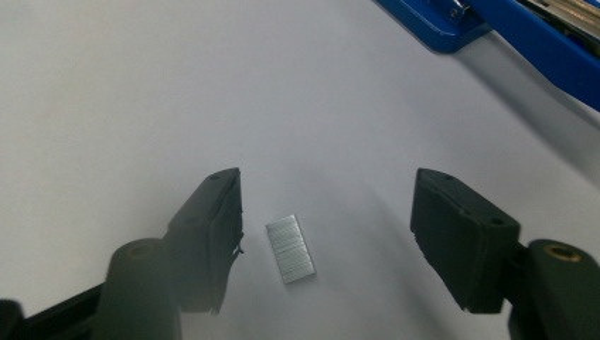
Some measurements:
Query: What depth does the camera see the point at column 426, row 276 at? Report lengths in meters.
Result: 0.118 m
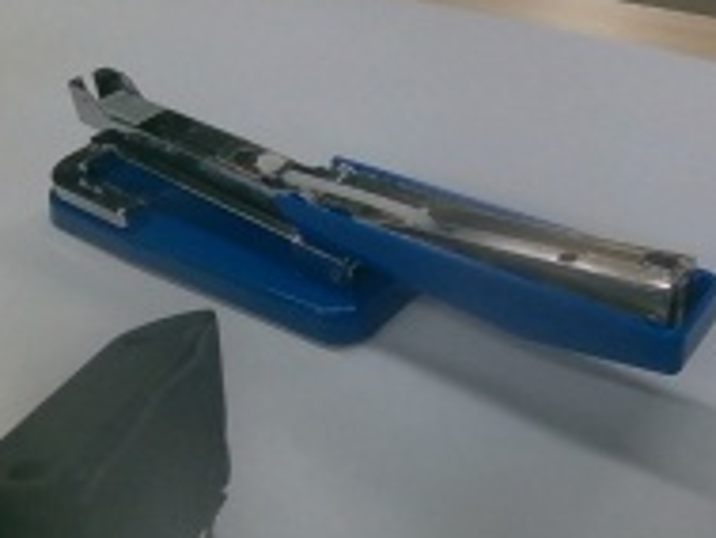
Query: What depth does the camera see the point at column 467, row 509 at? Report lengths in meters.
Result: 0.171 m
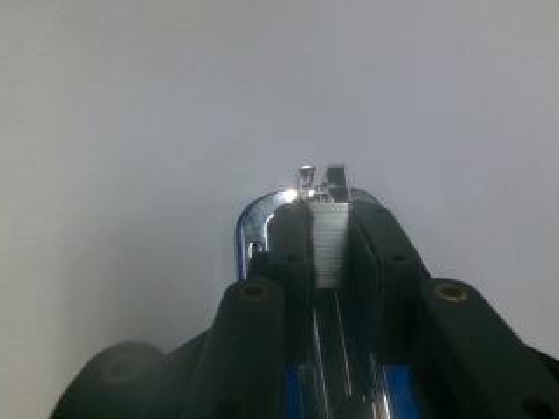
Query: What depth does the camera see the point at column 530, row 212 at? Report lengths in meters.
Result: 0.153 m
